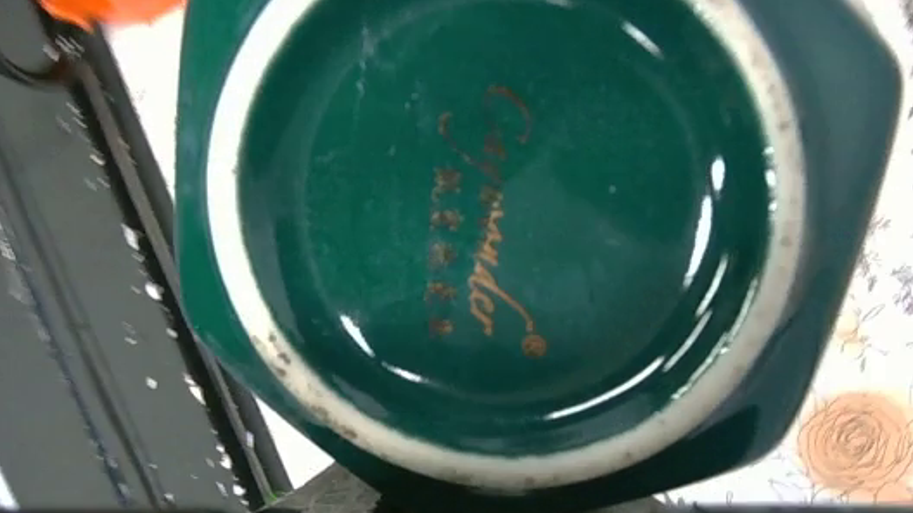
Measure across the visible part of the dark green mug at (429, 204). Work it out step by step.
True span ≈ 7.0 cm
Endpoints: (178, 204), (872, 204)
Apparent span = 872 - 178 = 694 px
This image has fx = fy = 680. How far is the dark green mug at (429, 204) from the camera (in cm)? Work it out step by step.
Distance = focal length × true span / apparent span = 680 × 7.0 / 694 = 6.9 cm
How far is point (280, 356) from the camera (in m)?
0.068
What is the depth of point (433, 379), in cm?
7.2
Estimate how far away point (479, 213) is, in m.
0.071
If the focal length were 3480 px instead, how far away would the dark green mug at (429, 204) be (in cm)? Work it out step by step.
Distance = focal length × true span / apparent span = 3480 × 7.0 / 694 = 35.1 cm
